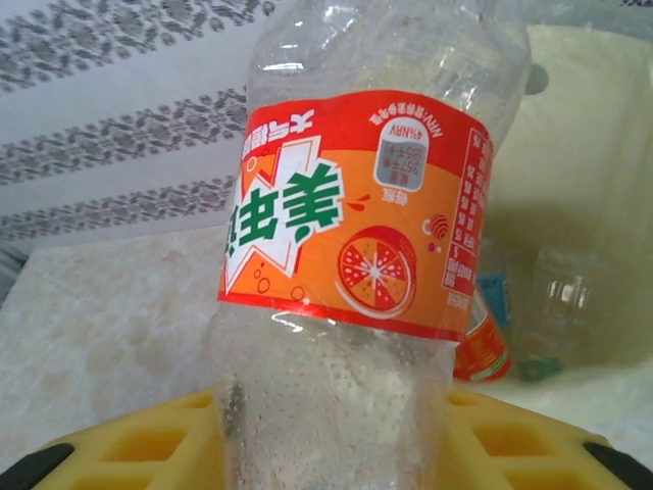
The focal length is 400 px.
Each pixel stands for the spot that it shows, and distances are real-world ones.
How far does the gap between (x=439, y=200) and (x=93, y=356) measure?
69.0 cm

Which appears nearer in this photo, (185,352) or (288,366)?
(288,366)

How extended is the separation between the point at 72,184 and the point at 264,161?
69.4 centimetres

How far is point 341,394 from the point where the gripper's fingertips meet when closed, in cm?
2.6

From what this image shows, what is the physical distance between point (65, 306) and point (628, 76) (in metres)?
0.821

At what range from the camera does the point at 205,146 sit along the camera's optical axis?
21.76 inches

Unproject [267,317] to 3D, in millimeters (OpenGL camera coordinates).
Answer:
(-11, -12, -72)

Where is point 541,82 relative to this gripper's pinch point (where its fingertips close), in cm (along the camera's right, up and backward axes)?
(16.2, 16.2, -20.7)

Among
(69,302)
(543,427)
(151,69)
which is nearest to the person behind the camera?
(543,427)

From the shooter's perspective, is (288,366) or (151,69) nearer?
(288,366)

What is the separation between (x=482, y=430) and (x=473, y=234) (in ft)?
0.123

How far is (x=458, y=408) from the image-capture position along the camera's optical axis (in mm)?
75

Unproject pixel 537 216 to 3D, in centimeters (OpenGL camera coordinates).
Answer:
(21.0, 3.2, -39.8)

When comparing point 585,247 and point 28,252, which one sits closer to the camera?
point 585,247

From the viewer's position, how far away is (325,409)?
0.069m

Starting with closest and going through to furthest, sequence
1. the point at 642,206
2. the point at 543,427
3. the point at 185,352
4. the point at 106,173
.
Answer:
1. the point at 543,427
2. the point at 642,206
3. the point at 185,352
4. the point at 106,173

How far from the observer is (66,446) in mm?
63

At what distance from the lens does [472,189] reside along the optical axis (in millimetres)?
82

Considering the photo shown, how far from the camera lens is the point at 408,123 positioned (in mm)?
75

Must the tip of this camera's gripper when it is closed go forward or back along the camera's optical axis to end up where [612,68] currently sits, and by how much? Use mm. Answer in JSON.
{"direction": "forward", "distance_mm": 165}

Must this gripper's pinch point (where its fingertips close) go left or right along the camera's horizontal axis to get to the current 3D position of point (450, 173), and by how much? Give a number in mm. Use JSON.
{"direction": "right", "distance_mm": 23}

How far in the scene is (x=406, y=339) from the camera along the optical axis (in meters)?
0.071

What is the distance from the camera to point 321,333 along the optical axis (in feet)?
0.227

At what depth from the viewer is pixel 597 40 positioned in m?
0.255

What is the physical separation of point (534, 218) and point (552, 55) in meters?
0.169

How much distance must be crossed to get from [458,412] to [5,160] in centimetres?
76.4

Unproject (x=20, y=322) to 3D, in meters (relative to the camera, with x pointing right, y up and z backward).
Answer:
(-0.552, -0.131, -0.716)
